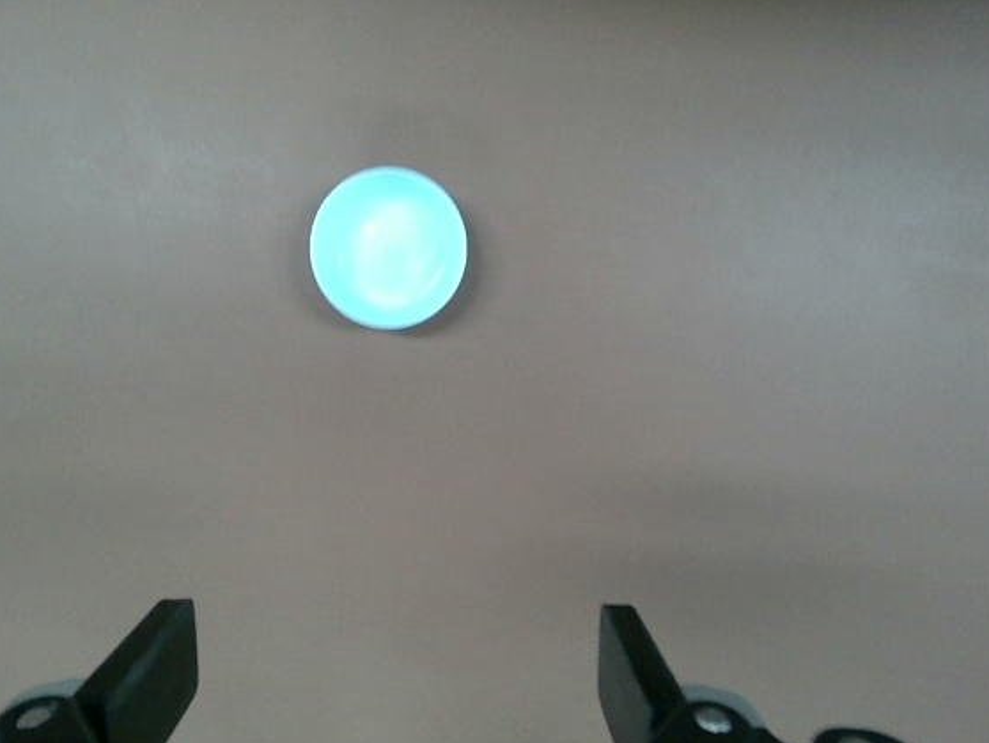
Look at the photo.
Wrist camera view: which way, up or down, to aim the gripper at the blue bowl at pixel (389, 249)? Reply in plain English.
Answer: Head up to aim at the blue bowl at pixel (389, 249).
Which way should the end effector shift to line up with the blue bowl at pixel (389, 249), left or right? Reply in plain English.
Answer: I'm going with left.
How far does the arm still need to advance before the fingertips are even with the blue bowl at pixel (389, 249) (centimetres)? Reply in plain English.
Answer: 40.1 cm or so.
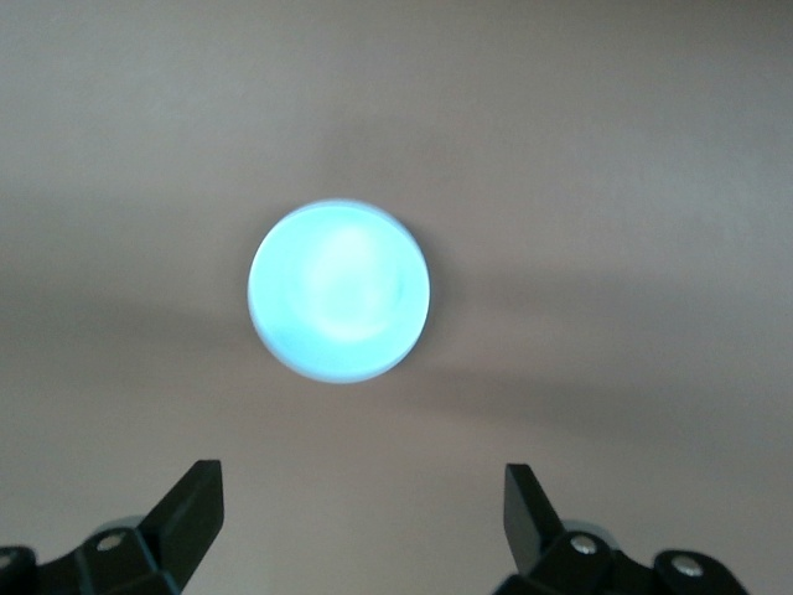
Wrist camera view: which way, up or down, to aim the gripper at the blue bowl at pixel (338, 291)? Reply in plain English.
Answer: Head up to aim at the blue bowl at pixel (338, 291).
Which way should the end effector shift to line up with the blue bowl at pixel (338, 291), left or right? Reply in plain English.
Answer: I'm going with left.
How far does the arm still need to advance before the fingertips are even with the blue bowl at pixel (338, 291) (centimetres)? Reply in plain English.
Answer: 18.7 cm or so.
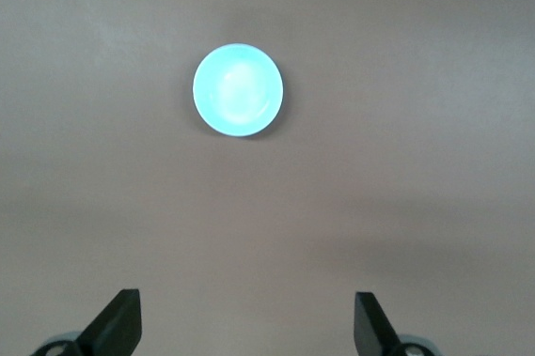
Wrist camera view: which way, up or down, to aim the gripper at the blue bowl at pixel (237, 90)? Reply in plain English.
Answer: Head up to aim at the blue bowl at pixel (237, 90).
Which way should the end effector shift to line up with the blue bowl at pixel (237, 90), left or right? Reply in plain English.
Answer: I'm going with left.
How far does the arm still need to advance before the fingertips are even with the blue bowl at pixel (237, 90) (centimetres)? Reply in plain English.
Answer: 36.2 cm or so.
